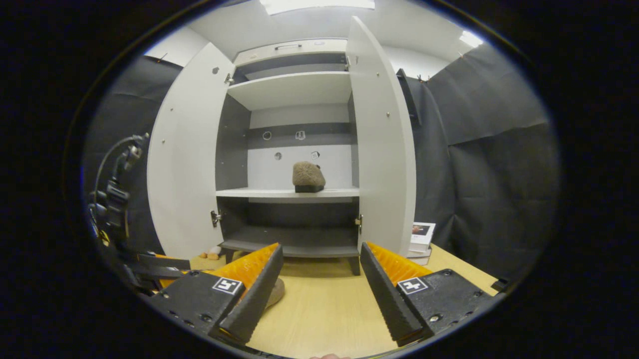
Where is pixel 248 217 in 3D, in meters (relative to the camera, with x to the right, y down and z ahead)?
(-0.340, 0.182, 0.694)

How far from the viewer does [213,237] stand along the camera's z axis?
41.3 centimetres

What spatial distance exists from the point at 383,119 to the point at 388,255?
22.5 cm

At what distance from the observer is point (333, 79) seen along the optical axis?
46.2 centimetres

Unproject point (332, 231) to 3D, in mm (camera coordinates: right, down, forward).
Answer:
(46, 210, 589)

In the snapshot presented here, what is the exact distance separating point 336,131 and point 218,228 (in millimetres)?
658

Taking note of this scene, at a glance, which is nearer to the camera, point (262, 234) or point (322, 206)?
point (262, 234)

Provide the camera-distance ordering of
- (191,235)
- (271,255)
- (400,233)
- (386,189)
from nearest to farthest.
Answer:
(271,255)
(400,233)
(386,189)
(191,235)

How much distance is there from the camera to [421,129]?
90.8cm

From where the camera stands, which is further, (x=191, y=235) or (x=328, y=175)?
(x=328, y=175)

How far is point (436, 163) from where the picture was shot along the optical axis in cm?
90.2

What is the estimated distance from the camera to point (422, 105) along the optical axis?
89.0cm

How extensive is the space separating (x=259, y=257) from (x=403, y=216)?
0.171m

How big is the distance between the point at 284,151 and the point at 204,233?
0.517m

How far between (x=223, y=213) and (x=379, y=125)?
0.568 metres

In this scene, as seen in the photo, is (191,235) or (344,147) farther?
(344,147)

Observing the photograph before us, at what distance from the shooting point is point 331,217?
69.2 centimetres

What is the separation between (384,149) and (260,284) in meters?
0.254

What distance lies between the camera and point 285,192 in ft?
1.432

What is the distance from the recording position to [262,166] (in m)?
0.721

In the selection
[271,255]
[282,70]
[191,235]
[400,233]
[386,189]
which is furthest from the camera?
[282,70]

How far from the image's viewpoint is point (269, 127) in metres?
0.708

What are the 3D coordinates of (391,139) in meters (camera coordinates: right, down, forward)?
(0.103, -0.073, 0.210)
